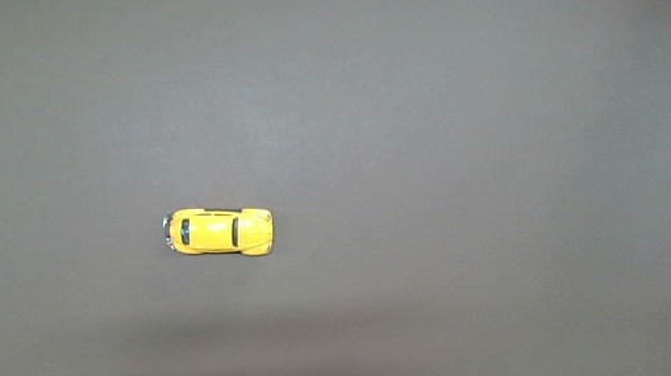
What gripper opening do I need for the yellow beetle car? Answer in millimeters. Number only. 44
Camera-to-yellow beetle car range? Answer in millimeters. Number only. 510
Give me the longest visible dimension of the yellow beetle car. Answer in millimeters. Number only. 111
